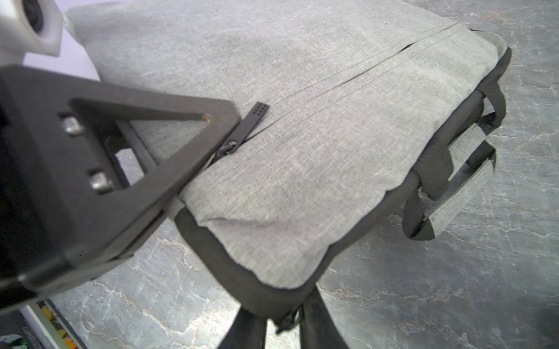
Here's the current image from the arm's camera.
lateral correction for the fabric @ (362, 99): right
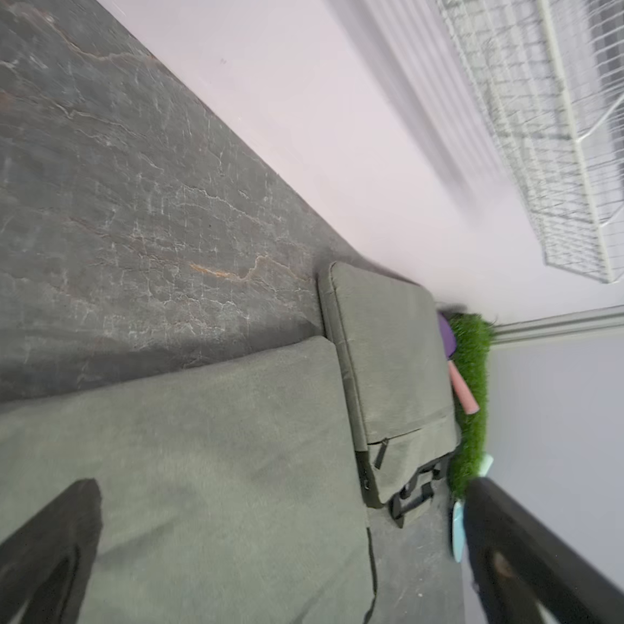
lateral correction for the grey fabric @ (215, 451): left
